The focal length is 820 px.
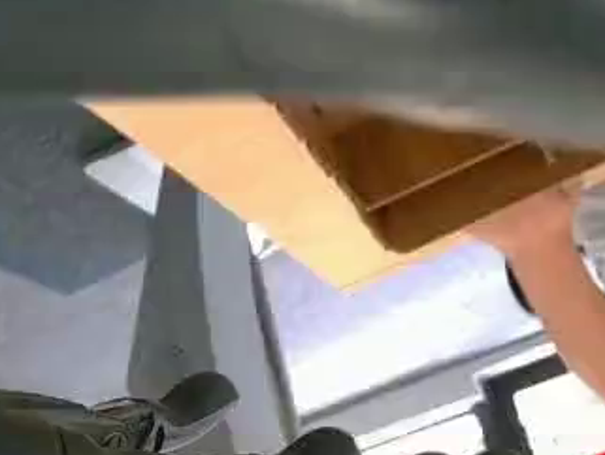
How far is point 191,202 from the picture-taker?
1.609 metres

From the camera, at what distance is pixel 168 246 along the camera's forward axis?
159.8cm

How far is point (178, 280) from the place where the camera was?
1.555 m

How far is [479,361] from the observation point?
3533 mm

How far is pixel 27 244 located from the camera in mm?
2032

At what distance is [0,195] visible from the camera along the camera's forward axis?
6.017ft

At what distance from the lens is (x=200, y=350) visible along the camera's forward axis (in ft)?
4.814

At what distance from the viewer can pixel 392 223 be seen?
43.5cm
